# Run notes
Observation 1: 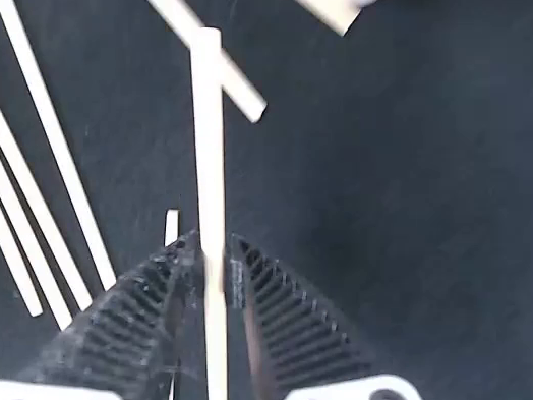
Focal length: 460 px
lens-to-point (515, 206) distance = 23.5 centimeters
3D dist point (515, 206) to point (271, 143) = 13.0 centimeters
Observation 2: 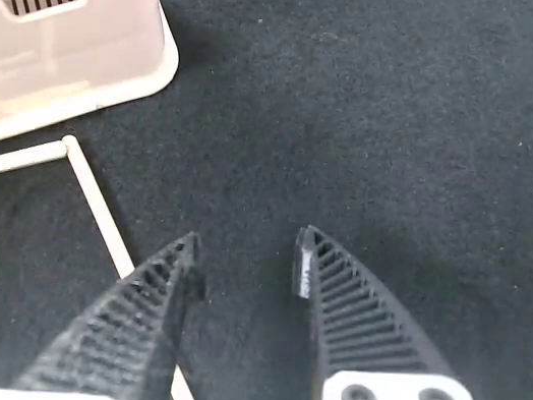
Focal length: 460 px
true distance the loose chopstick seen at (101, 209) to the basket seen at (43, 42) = 6.3 centimeters
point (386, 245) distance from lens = 17.9 centimeters
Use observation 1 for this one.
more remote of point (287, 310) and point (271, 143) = point (271, 143)
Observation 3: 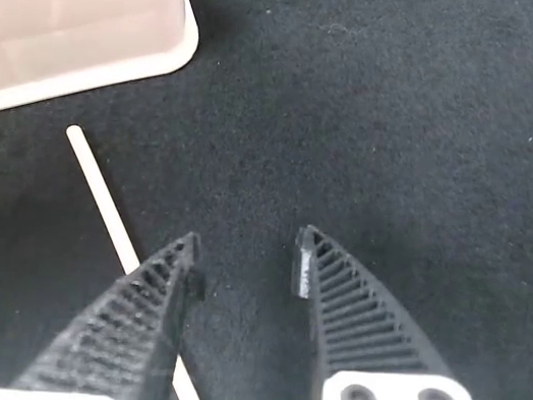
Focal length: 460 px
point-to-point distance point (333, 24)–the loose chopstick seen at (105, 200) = 12.4 centimeters
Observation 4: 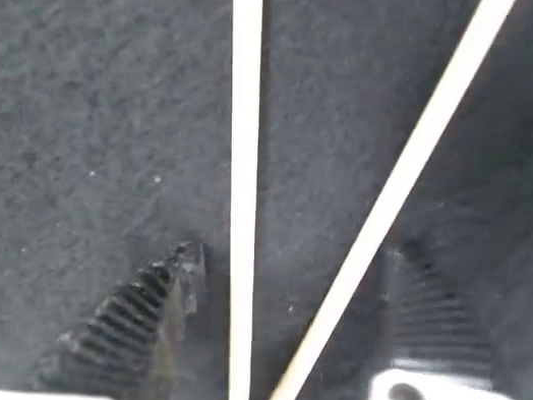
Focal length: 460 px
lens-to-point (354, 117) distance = 11.0 centimeters
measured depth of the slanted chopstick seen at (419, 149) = 11.4 centimeters
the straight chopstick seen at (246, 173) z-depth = 11.1 centimeters
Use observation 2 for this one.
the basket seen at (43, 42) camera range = 15.0 centimeters
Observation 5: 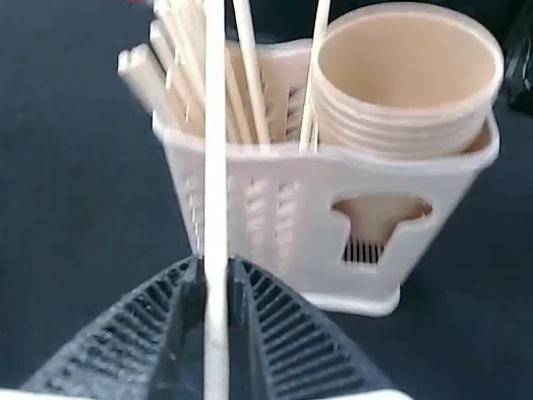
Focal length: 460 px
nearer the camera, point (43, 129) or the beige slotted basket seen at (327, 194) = the beige slotted basket seen at (327, 194)
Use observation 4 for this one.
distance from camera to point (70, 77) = 9.9 centimeters
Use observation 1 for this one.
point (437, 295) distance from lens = 23.4 centimeters
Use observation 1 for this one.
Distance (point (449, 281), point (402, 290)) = 2.5 centimeters
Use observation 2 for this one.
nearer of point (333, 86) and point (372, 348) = point (372, 348)
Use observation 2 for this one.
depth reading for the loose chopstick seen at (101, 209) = 17.6 centimeters
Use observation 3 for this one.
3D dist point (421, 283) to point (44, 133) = 15.7 centimeters
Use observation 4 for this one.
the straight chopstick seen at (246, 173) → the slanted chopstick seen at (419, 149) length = 4.3 centimeters
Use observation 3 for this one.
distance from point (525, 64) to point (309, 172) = 10.9 centimeters
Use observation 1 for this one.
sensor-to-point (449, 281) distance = 23.4 centimeters
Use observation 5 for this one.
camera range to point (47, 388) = 8.0 centimeters
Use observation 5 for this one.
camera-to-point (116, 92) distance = 41.4 centimeters
